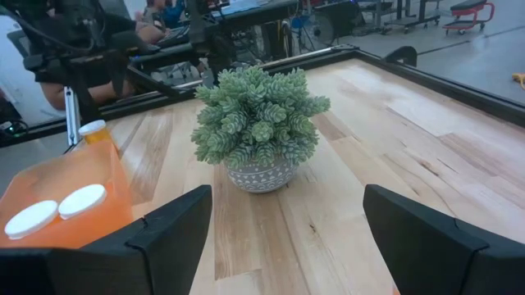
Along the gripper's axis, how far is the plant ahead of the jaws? 15.5 centimetres
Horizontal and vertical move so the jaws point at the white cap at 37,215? 23.6 centimetres left and 9.9 centimetres down
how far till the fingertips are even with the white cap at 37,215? 12.5 centimetres
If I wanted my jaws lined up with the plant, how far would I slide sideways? 1.6 centimetres left
